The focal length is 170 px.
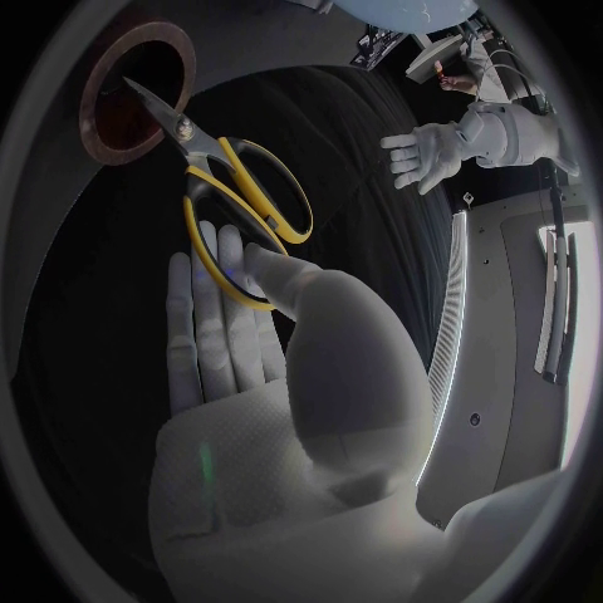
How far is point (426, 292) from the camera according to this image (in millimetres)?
1132

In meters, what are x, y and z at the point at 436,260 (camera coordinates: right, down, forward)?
(1.352, -0.313, 1.292)

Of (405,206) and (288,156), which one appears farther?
(405,206)

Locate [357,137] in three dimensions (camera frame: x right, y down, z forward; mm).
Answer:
(363, -788, 798)

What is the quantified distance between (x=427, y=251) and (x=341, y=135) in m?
1.062

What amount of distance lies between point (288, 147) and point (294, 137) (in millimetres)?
66

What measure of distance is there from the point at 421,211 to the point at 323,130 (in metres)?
1.071

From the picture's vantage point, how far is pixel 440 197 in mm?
1606

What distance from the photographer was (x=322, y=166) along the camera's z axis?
0.667 metres

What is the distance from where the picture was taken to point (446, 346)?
1.129 metres

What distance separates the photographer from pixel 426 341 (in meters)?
1.130

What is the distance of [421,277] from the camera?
3.568ft

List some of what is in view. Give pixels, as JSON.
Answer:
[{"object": "yellow-handled scissors", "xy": [239, 189]}]

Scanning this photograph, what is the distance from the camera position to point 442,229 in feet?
4.968

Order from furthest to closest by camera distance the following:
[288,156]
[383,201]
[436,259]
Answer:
[436,259] > [383,201] > [288,156]

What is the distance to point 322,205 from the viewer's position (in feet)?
2.171

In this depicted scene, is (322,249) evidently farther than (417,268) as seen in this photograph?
No

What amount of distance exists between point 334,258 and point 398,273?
524 millimetres
